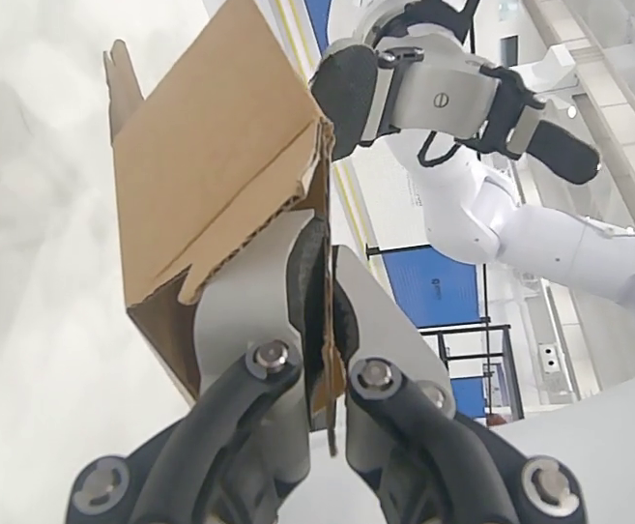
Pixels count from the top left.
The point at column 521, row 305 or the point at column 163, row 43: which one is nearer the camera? The point at column 163, row 43.
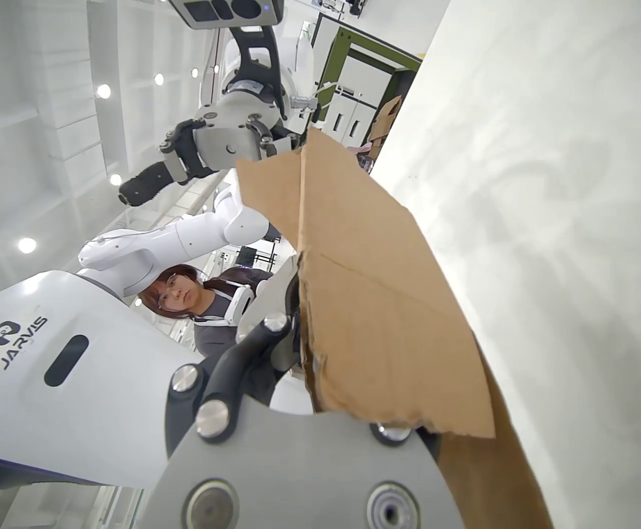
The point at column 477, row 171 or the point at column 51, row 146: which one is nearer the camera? The point at column 477, row 171.
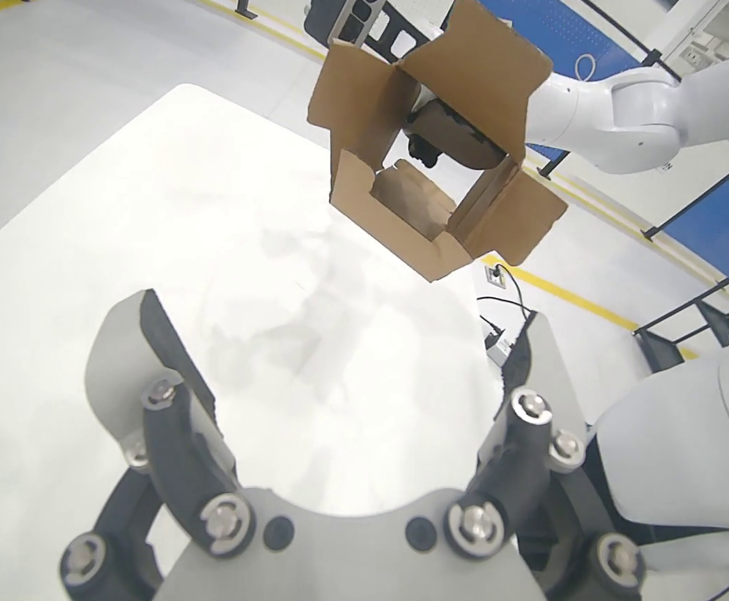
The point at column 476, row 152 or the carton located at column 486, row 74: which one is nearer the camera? The carton located at column 486, row 74.
